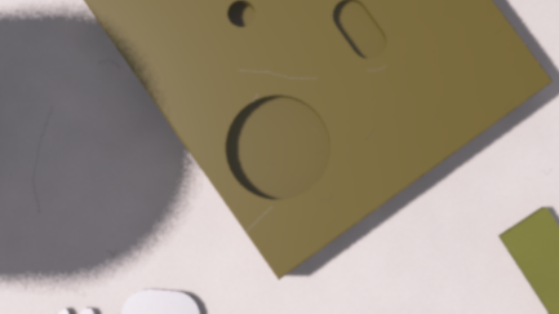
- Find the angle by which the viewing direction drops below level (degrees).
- 88 deg.
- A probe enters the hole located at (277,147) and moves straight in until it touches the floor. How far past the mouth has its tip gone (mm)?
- 6 mm.
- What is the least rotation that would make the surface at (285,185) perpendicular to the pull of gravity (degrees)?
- 0 deg.
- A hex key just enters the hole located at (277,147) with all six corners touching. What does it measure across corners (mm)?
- 26 mm.
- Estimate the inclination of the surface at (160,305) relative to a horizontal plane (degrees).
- 0 deg.
